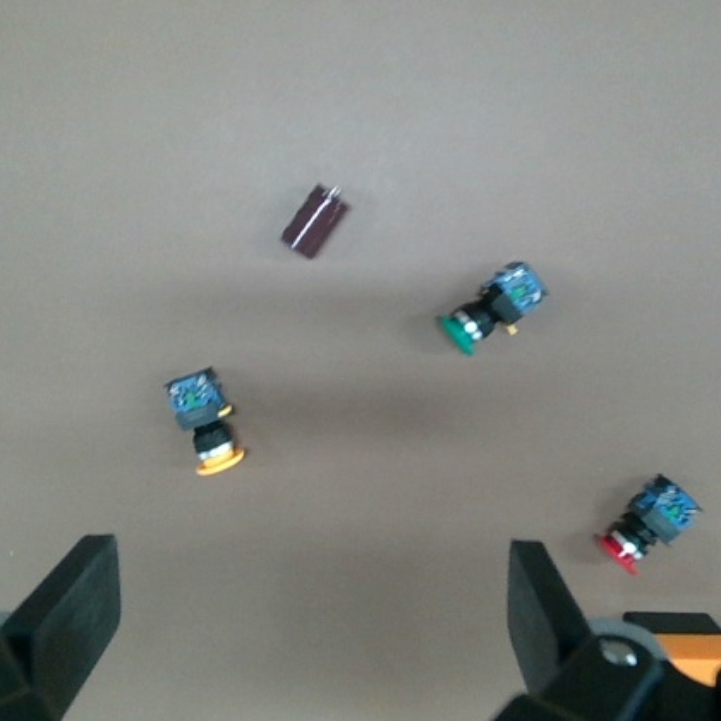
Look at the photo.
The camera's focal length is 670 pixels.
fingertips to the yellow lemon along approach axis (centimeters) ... No yellow lemon visible.
